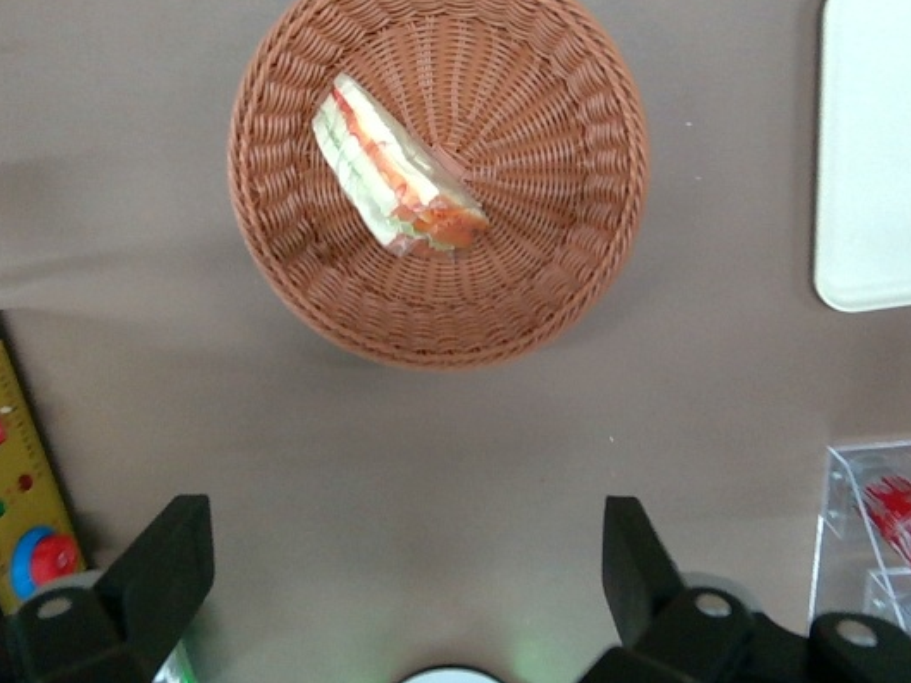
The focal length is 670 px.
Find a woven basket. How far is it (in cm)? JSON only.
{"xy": [467, 43], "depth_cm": 48.4}
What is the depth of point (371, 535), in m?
0.621
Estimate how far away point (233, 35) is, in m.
0.490
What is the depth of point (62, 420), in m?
0.583
